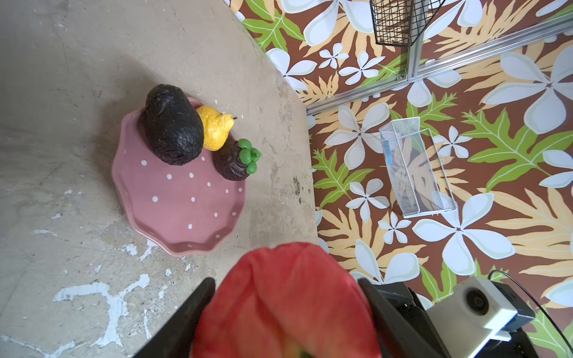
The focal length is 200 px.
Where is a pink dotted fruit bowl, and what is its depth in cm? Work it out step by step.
Location: (183, 205)
Opposite edges: (116, 152), (232, 231)
Size in pixels = √((232 − 116)² + (231 − 152)²) = 140 px
Real size ≈ 17.5 cm
Distance from the camera = focal length × real size / size in pixels = 200 × 17.5 / 140 = 25.0 cm
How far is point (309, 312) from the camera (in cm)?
6.7
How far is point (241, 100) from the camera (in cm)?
42.3
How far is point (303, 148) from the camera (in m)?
0.720
